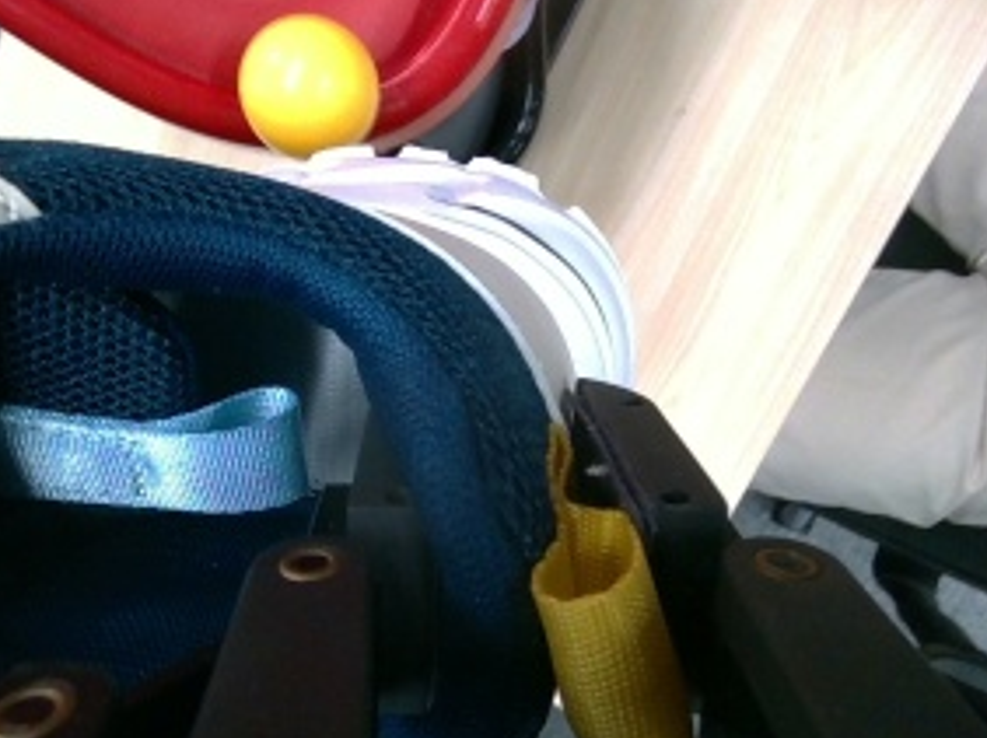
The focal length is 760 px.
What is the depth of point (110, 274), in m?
0.09
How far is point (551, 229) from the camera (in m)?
0.15
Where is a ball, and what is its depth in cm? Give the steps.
Position in the image: (306, 71)
Edge pixels: (244, 99), (376, 66)
Size in pixels = sqrt((376 - 244)**2 + (99 - 66)**2) = 136 px
True size ~ 3.0 cm
Depth = focal length * true size / size in pixels = 760 * 3.0 / 136 = 16.8 cm
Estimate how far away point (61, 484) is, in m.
0.10
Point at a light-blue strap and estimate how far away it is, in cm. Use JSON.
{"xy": [204, 459], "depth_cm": 9.8}
